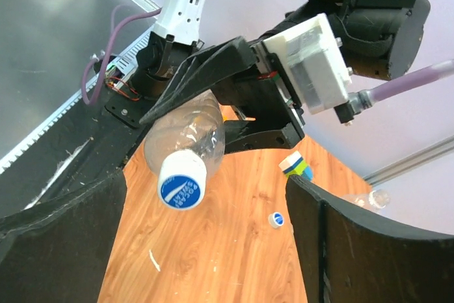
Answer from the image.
<question>6 cm wide hole, the white cap located at (181, 178) pass or not
(Y/N)</question>
<answer>Y.</answer>
<question>Estimate the distance from the camera to the bottle cap located at (275, 217). Tell me briefly.</question>
<answer>Around 58.0 cm.</answer>
<question>What's the depth to the white cap located at (181, 178)? Tell me briefly.</question>
<answer>16.7 cm or so.</answer>
